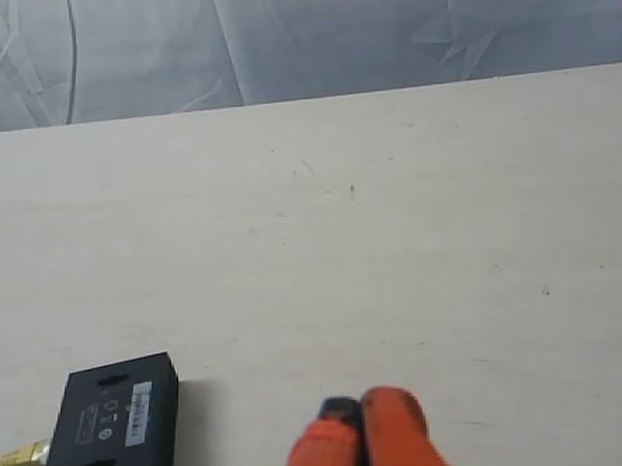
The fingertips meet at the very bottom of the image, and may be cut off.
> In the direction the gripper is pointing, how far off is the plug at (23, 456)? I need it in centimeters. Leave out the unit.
19.3
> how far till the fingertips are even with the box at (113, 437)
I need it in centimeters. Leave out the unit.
18.2
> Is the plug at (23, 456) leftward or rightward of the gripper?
left
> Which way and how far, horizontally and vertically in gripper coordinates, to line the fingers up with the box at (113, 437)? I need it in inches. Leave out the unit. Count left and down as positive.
[+4.6, +4.7]
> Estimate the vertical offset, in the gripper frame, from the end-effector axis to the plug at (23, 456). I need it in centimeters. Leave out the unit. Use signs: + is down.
+13.8
